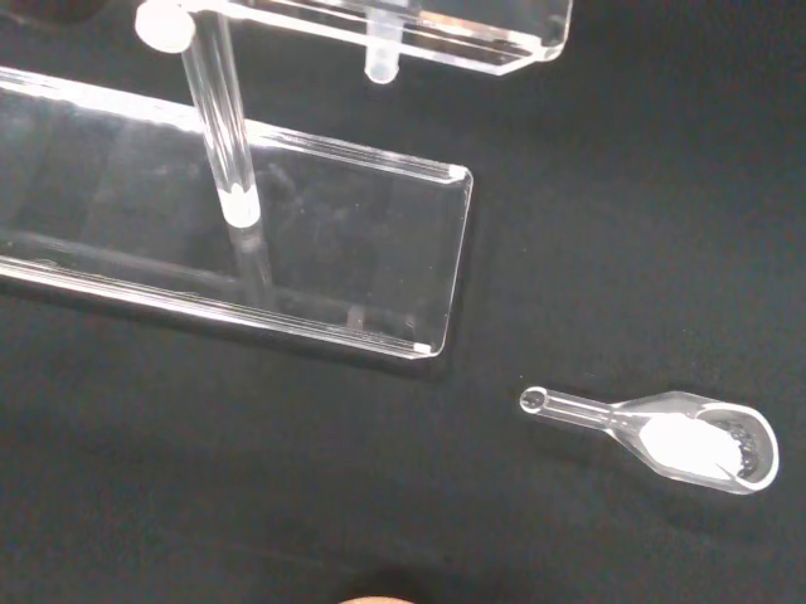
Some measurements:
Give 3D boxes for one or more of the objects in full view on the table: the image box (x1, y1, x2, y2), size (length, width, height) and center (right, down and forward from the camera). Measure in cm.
clear plastic scoop: [520, 388, 780, 495]; [10.3, 3.3, 2.3]; [10.3, 5.3, 31.9] cm

